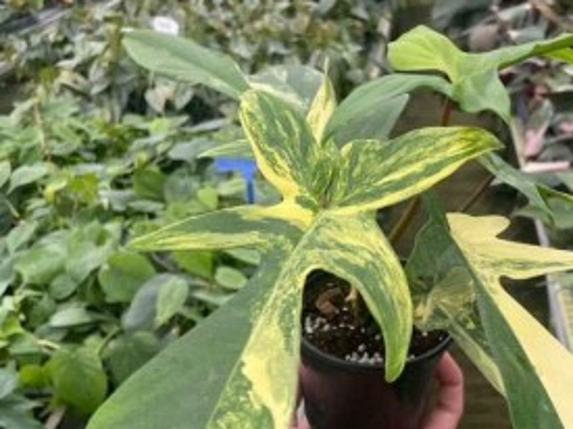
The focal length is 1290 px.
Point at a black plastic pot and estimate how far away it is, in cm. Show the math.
Location: (365, 398)
Edges: (303, 398), (428, 398)
Span in the image = 428 - 303 = 125 px
True span ≈ 9.7 cm
Distance = focal length × true span / span in the image = 1290 × 9.7 / 125 = 100.1 cm
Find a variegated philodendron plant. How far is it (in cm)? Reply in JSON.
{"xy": [330, 221], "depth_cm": 81.0}
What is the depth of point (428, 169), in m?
0.811
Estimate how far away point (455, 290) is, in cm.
92.8
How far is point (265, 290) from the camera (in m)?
0.773
